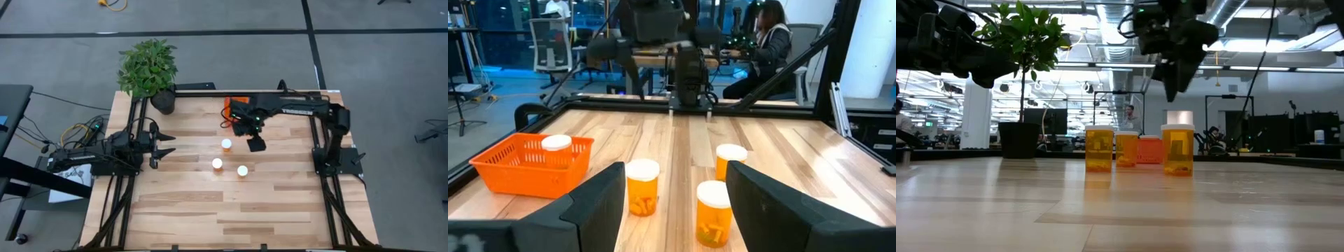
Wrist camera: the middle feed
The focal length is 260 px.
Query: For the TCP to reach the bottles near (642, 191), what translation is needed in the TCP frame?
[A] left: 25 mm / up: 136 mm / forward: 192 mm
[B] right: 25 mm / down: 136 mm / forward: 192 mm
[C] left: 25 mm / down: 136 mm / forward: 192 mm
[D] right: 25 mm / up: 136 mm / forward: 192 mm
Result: C
